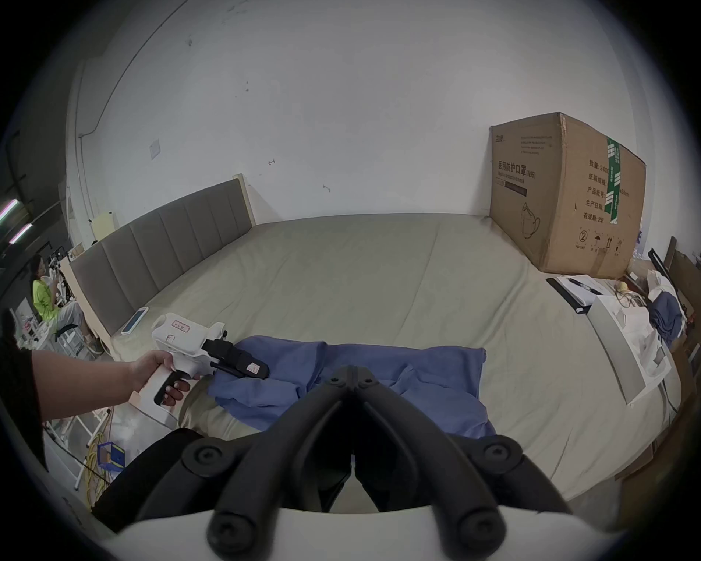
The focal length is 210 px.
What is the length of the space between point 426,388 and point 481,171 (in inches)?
43.21

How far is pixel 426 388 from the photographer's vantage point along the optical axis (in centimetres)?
26.9

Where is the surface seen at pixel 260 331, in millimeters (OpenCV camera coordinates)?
(-203, 115, 436)

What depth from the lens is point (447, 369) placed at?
11.47 inches

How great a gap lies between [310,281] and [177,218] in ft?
2.668

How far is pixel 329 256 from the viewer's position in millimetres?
717

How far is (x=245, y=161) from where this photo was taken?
1.129 meters

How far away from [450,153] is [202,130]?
66.32 inches

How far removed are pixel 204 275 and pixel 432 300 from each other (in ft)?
2.854

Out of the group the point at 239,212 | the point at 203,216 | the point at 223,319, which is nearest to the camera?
the point at 223,319

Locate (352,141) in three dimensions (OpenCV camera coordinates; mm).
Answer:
(10, -734, 951)

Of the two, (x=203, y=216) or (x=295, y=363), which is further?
(x=203, y=216)

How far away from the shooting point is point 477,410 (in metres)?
0.210

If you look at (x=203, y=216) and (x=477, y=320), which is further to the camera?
(x=203, y=216)

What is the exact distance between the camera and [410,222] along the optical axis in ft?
3.047

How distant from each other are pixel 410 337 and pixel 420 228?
1.981ft

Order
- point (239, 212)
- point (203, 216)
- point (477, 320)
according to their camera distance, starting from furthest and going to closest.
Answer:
point (239, 212)
point (203, 216)
point (477, 320)

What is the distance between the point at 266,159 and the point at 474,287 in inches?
51.09

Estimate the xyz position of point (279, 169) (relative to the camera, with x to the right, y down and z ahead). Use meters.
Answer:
(-0.433, -0.677, 1.123)

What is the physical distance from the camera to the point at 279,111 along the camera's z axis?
0.911 meters

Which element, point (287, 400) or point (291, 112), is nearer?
point (287, 400)

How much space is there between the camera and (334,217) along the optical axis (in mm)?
1146

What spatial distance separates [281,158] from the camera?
1.079m
